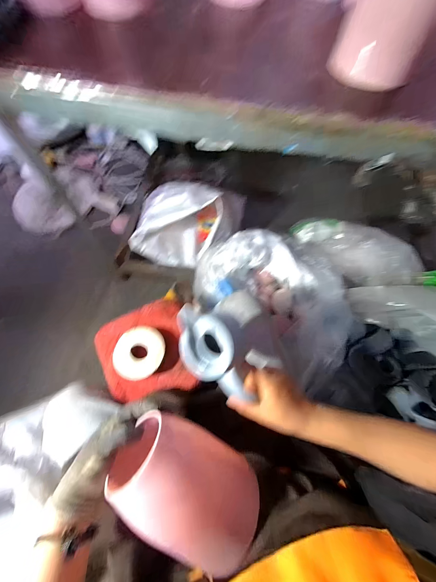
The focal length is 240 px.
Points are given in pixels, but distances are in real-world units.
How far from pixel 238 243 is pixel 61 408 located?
55.2 cm

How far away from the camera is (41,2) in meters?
0.46

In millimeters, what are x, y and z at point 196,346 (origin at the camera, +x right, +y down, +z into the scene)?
(-33, 85, 363)

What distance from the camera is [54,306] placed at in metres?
1.13

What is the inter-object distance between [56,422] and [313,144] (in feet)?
2.23

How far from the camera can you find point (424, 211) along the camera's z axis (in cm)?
121.7

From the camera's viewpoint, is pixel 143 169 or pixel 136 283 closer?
pixel 136 283

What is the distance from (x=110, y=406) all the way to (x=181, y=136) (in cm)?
52.3

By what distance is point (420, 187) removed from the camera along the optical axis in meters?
1.21

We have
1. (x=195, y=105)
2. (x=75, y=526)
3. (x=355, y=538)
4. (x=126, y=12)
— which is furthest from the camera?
(x=126, y=12)

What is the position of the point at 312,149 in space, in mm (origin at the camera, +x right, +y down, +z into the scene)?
(163, -245, 409)

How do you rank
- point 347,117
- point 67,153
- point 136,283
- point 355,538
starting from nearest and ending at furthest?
point 355,538, point 347,117, point 136,283, point 67,153

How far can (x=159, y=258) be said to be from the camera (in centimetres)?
94.6

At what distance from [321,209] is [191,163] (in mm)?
831

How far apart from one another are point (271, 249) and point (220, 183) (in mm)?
704

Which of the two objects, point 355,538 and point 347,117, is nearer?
point 355,538

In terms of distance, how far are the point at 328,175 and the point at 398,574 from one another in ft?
5.01

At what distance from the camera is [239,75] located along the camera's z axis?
1.805 feet

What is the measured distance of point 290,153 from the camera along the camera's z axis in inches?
16.65

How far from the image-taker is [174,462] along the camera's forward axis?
34.0cm

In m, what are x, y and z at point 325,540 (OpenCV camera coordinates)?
(0.101, 0.232, 0.219)

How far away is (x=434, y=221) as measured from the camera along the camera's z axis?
1.18 meters

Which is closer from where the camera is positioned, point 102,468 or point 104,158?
point 102,468
